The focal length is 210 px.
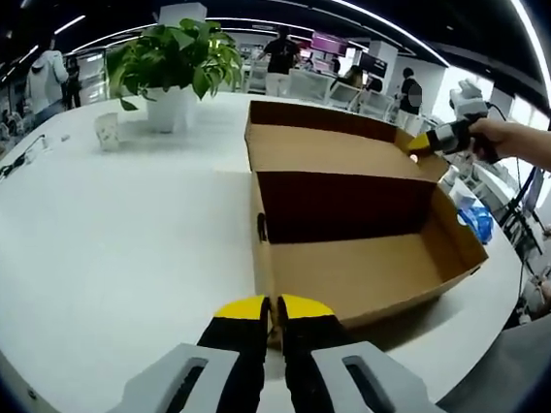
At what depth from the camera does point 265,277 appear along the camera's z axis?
0.417 feet

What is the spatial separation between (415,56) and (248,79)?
5548 millimetres

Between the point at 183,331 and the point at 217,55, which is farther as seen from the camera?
the point at 217,55

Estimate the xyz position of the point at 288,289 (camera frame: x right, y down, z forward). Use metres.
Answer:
(0.013, 0.085, 0.199)

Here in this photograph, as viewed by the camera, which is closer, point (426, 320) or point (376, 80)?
point (426, 320)

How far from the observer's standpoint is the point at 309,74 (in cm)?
178.0

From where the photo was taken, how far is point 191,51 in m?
0.317

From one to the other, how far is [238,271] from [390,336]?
19.6 cm

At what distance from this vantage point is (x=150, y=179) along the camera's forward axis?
12.30 inches

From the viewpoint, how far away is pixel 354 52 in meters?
4.856

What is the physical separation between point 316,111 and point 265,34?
22.527 feet

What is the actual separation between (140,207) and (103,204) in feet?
0.264

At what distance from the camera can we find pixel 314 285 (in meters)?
0.204

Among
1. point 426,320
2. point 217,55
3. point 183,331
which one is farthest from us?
point 217,55

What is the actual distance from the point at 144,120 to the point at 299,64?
8.424 ft

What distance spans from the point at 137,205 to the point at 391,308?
34.0 cm

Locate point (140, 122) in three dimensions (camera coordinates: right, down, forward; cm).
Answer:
(-42.8, -26.5, 50.6)

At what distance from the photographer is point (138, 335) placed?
0.137m

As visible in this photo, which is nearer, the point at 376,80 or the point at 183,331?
the point at 183,331

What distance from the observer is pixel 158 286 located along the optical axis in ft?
0.604

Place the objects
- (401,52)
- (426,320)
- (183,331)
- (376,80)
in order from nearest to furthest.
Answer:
(183,331)
(426,320)
(376,80)
(401,52)

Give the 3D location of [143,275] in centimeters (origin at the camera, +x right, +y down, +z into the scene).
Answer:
(-15.0, 7.8, 18.8)

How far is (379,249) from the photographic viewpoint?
24.7cm
